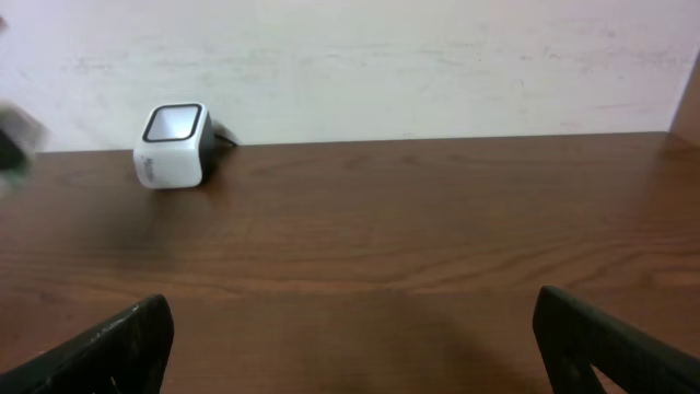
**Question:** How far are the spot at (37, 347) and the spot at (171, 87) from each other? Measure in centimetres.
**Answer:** roughly 40.8 cm

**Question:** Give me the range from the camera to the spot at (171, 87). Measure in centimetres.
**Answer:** roughly 56.2 cm

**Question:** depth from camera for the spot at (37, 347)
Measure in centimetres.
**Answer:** roughly 28.1 cm

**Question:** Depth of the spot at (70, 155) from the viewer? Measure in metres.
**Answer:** roughly 0.610 m

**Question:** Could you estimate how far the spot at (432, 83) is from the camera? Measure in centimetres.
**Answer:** roughly 56.0 cm

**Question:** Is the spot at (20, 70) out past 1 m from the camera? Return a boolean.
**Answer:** false

